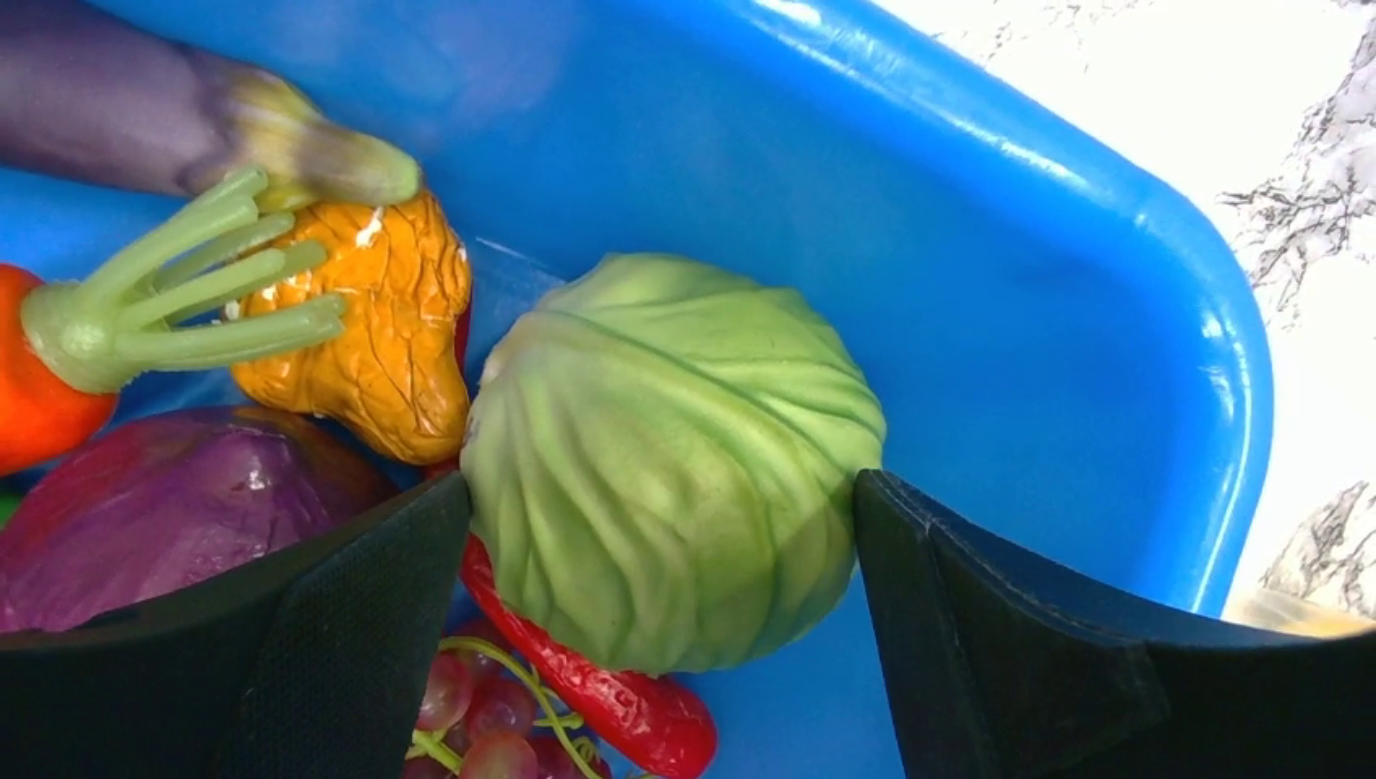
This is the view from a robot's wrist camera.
What's the camera depth reading for the eggplant located at (135, 112) in cm?
14.3
Any idea how wide the cabbage located at (675, 417) is in cm?
7.9
